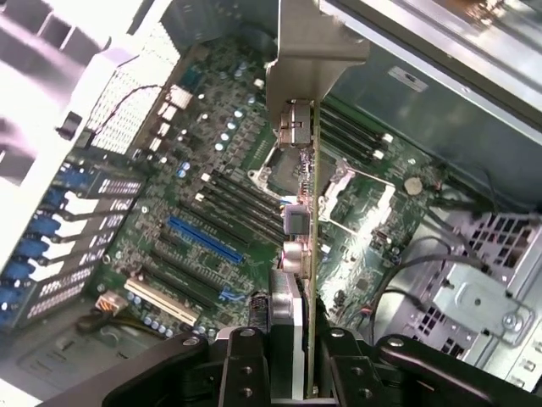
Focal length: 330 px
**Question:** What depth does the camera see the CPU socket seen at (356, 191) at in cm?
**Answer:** 36.8 centimetres.

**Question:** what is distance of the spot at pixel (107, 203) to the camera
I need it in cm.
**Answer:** 30.4 centimetres.

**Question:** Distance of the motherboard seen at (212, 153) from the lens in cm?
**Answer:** 36.6 centimetres.

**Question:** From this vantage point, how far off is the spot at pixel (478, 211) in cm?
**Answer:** 38.2 centimetres.

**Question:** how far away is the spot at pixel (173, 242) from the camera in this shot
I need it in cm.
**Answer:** 36.3 centimetres.

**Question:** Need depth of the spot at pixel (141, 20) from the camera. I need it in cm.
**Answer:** 23.0 centimetres.

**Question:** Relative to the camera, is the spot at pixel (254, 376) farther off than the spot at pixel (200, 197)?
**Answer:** No.

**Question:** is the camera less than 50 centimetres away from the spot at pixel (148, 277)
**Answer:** Yes.

